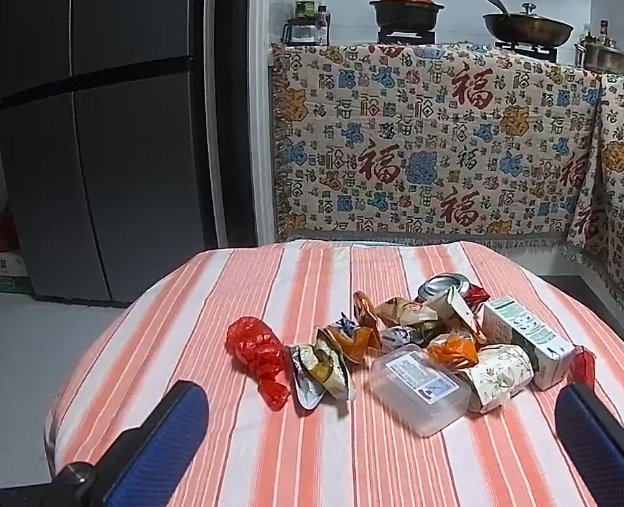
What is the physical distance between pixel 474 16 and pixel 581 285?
1.16 m

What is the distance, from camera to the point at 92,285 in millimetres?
1375

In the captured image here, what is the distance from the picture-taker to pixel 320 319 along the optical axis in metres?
0.51

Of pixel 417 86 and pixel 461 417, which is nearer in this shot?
pixel 461 417

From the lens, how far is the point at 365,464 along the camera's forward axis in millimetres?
320

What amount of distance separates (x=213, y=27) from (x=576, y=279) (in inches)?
55.97

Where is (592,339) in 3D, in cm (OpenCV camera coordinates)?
(34.6, 11.0, 42.7)

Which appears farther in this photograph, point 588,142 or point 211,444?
point 588,142

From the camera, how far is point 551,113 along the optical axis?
101.2cm

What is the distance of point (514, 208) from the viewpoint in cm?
115.6

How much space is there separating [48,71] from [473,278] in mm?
1344

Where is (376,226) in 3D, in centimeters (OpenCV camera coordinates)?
(19.2, -8.2, 123.4)

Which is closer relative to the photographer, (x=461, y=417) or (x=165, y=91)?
(x=461, y=417)

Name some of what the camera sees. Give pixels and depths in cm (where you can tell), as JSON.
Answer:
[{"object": "orange-striped cloth", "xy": [352, 503], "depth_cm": 28.5}, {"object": "red crumpled wrapper", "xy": [254, 349], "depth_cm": 42.5}, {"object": "grey fridge", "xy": [100, 94], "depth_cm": 107.2}, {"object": "clear plastic box", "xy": [418, 388]}, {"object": "patterned cloth", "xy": [442, 154], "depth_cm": 111.0}, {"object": "milk carton", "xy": [524, 341], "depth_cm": 39.4}]

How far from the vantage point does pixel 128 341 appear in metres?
0.47

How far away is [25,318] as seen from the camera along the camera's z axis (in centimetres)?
136.5

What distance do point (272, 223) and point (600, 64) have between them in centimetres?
115.0

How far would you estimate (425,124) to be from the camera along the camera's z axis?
107.9cm
